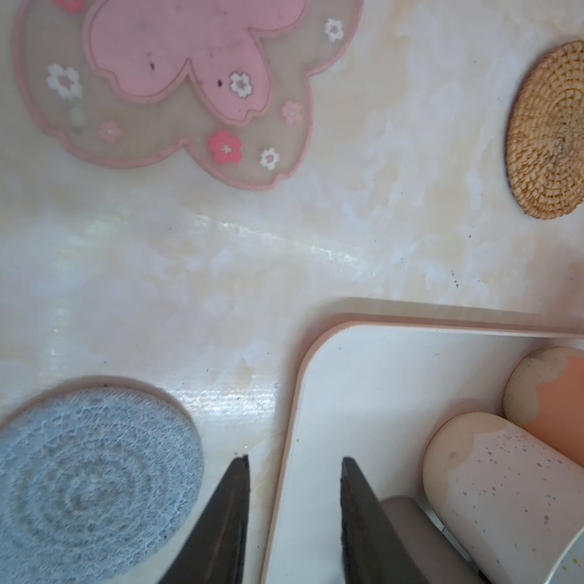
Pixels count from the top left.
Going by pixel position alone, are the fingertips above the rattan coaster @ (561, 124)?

No.

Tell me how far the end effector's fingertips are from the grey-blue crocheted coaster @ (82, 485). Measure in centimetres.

Distance from the claw tips to the grey-blue crocheted coaster @ (82, 485) is estimated at 13.6 cm.

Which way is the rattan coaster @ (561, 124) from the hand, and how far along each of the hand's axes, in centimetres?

The hand-frame displacement from the fingertips to the rattan coaster @ (561, 124) is 18.4 cm right, 8.0 cm up and 18.6 cm forward.

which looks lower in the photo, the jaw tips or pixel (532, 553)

In the photo, pixel (532, 553) appears lower than the jaw tips.

